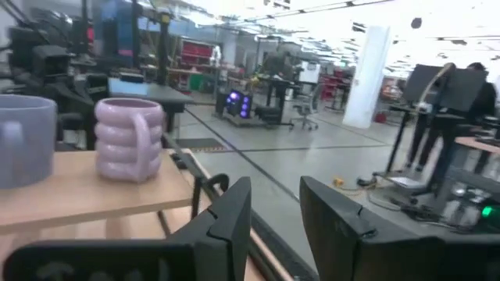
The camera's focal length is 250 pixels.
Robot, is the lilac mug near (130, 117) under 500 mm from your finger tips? Yes
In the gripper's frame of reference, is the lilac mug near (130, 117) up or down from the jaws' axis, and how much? 29 mm down
